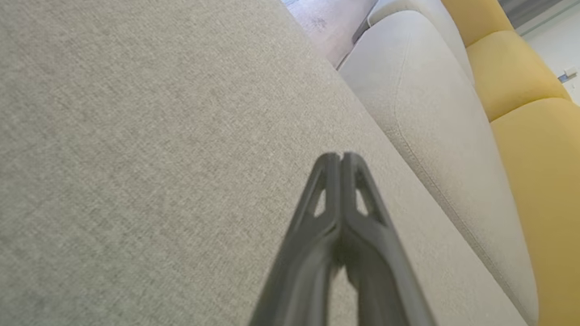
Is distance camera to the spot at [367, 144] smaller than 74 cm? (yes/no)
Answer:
Yes
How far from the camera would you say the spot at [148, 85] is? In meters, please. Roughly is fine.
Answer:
Around 0.19 m
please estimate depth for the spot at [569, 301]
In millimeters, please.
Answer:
Around 775 mm
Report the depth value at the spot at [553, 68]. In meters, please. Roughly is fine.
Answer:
Around 2.18 m
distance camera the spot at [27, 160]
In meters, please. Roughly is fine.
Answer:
Around 0.14 m
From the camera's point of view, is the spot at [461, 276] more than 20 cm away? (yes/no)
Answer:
Yes
